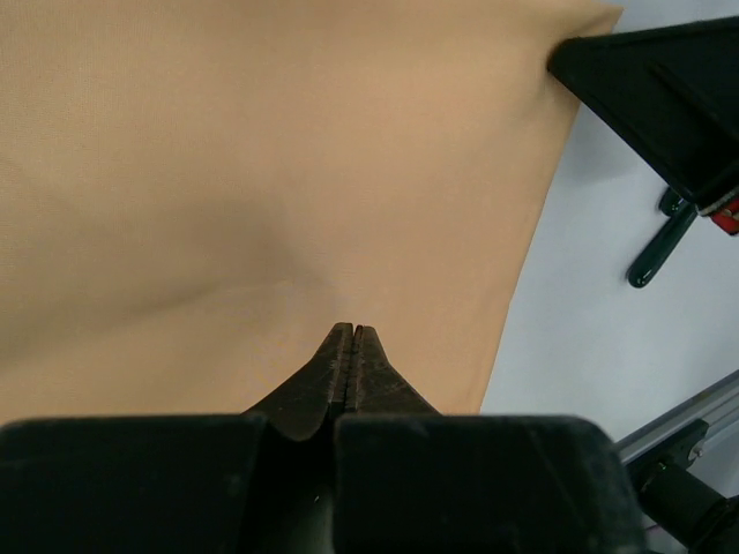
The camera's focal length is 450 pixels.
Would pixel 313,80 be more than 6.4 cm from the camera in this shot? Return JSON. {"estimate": true}
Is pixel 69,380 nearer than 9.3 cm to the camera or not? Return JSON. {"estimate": false}
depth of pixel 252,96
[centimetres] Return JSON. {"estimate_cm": 14}
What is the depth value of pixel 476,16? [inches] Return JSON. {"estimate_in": 7}
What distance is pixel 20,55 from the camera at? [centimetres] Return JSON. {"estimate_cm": 11}
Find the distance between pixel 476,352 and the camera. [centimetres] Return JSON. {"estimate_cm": 25}
